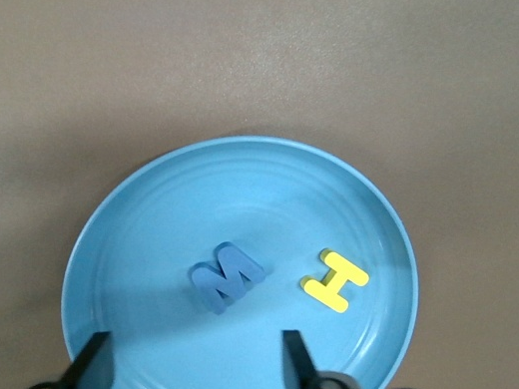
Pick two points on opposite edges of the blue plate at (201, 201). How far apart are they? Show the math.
True size ~ 19.4 cm
Edge pixels: (63, 288), (418, 288)
Size in the image = 418 - 63 = 355 px
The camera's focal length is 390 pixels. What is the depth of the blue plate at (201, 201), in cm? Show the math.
Depth = focal length * true size / size in the image = 390 * 19.4 / 355 = 21.3 cm
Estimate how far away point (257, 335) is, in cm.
24.0
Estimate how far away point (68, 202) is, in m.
0.218
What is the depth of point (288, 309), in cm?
23.7
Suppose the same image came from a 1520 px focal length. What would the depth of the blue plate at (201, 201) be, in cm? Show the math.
Depth = focal length * true size / size in the image = 1520 * 19.4 / 355 = 83.1 cm
